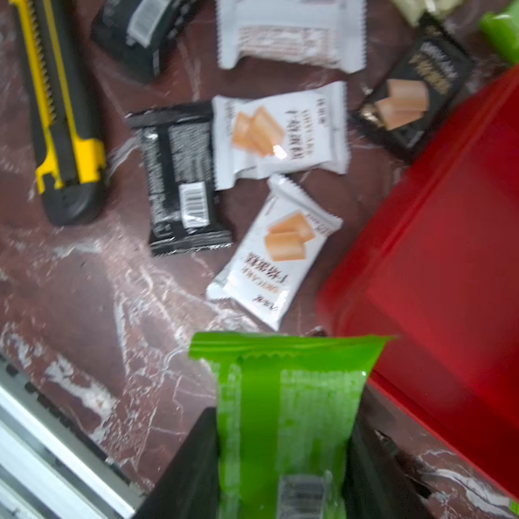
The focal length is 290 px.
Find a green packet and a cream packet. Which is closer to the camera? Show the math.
Green packet: pixel (291, 382), depth ~ 7.5 cm
Cream packet: pixel (262, 276), depth ~ 19.1 cm
Compare the depths: 7.5 < 19.1
Answer: green packet
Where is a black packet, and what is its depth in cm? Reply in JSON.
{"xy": [172, 130], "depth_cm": 18.1}
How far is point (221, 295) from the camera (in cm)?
19.2
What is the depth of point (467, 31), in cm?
19.9
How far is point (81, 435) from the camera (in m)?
0.21
